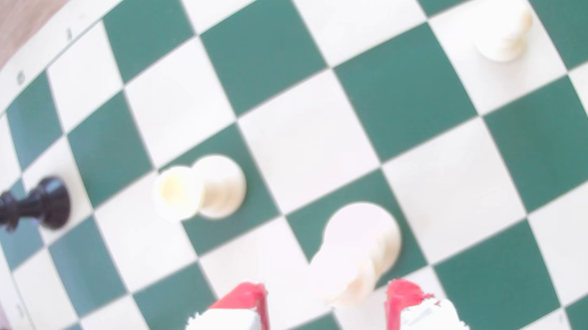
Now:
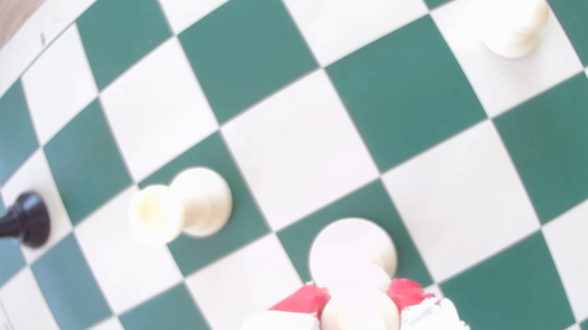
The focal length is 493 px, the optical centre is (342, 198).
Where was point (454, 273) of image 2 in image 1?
[447, 255]
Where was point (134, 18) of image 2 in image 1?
[159, 18]
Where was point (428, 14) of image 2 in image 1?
[426, 21]
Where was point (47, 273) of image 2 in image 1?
[65, 253]
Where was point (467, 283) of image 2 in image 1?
[460, 266]
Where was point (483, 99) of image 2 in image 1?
[474, 98]
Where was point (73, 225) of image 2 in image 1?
[94, 208]
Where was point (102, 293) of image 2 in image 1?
[118, 273]
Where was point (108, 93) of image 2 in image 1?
[133, 86]
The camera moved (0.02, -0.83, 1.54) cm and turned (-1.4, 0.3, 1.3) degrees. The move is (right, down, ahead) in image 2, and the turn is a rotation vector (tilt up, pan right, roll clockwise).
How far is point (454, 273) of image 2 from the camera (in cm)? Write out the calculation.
Match in image 1: (447, 255)
Lens distortion: small
Corrected for the turn = (447, 255) rotated by (1.4, -0.3, -1.3) degrees = (445, 240)
Parallax in y = 240 - 273 = -33 px
Pixels from centre = 240 - 198 = 42 px
Depth = (focal length * move down - pixels from centre * move ahead) / parallax = (493 * (-0.83) - 42 * 1.54) / (-33) = (-409.19 - 64.68) / (-33) = -473.87 / (-33) = 14.4 cm
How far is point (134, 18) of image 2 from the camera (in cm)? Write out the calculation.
Match in image 1: (159, 18)
Lens distortion: too large to triangulate
Depth by eye ≈ 14.7 cm
